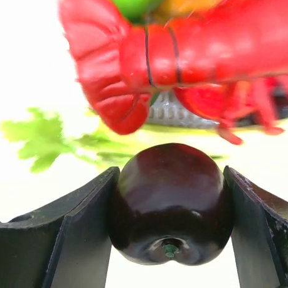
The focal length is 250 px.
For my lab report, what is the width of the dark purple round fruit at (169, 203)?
5.7 cm
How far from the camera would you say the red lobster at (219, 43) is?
11.6 cm
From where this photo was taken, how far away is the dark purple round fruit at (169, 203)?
10.4 cm
